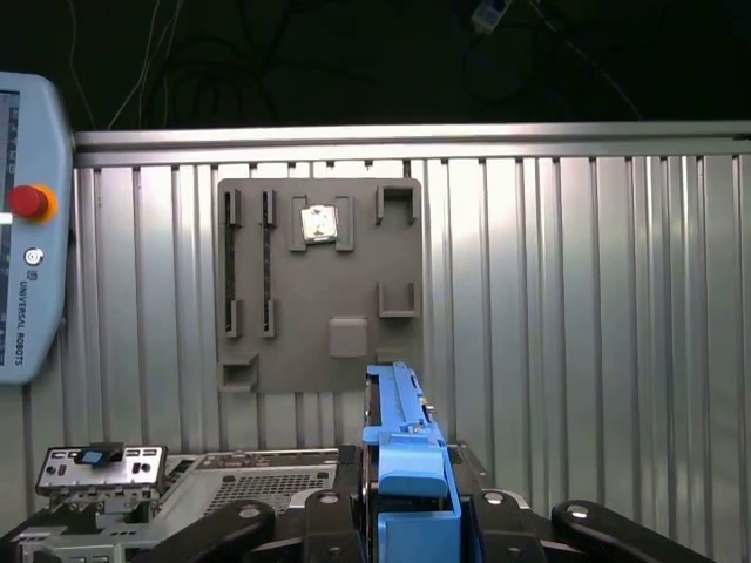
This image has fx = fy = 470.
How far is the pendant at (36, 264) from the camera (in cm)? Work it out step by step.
Actual span ≈ 28.7 cm
Edges: (36, 75), (36, 375)
Apparent span = 375 - 75 = 300 px
Distance from the camera = focal length × actual span / apparent span = 470 × 28.7 / 300 = 45.0 cm
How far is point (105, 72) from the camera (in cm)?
130.3
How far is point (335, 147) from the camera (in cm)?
48.4
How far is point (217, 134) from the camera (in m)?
0.476
